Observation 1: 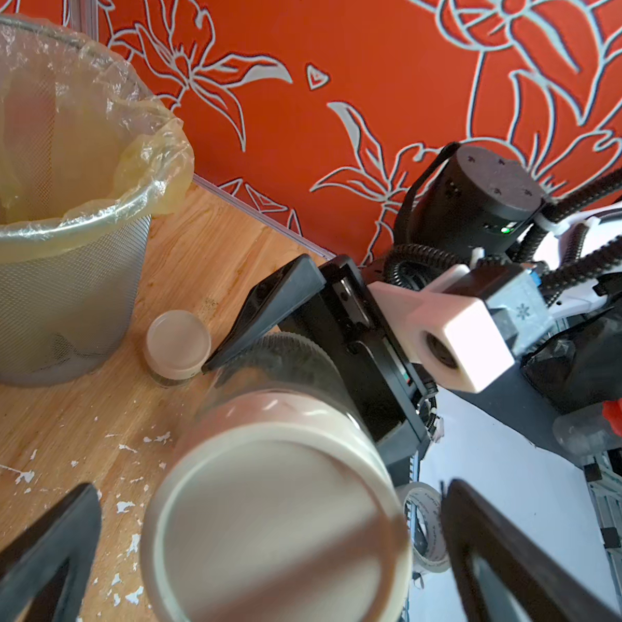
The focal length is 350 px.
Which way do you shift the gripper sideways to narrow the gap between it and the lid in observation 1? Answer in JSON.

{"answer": "left"}

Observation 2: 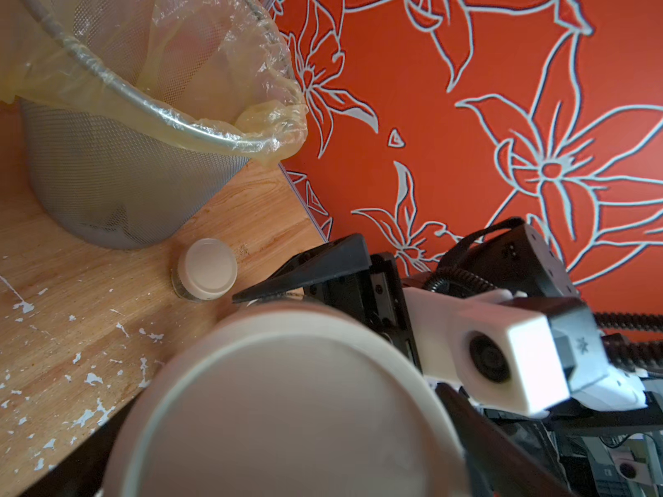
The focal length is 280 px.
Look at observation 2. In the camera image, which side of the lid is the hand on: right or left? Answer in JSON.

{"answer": "right"}

